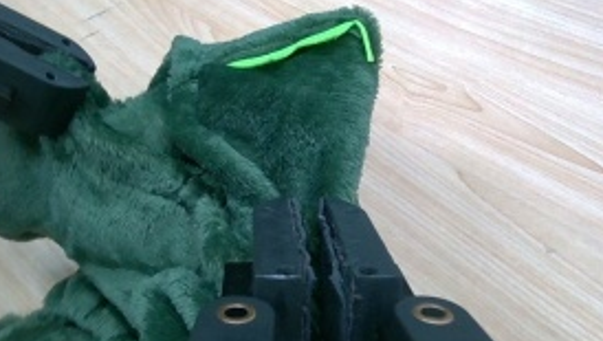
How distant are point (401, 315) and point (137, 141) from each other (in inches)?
4.15

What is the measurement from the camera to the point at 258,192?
0.389 feet

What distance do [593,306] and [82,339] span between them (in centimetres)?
20.8

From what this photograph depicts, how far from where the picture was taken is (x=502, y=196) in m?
0.247

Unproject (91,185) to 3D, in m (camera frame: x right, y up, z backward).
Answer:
(-0.063, -0.005, -0.138)

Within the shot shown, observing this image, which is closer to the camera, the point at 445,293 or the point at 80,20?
the point at 445,293

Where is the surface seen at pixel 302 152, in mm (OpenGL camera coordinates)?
(0, 4, -121)

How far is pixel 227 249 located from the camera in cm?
11.1

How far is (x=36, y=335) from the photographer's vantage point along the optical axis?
6.68 inches

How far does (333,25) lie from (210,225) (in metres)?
0.064

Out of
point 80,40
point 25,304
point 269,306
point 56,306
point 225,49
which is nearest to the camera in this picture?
point 269,306

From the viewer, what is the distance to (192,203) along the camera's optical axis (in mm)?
127

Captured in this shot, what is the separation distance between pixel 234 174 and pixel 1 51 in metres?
0.077

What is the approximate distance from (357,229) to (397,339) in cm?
2.9

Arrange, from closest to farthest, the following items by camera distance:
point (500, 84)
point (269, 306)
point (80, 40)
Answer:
point (269, 306) → point (500, 84) → point (80, 40)

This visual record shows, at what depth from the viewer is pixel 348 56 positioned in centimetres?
13.0

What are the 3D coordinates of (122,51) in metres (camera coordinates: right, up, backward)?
(-0.126, 0.083, -0.332)

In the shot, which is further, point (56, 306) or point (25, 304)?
point (25, 304)

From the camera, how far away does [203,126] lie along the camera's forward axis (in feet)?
0.441

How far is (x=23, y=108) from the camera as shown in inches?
5.45

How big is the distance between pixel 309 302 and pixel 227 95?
7.0cm

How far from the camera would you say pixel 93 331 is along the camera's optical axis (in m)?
0.165

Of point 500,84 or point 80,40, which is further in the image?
point 80,40
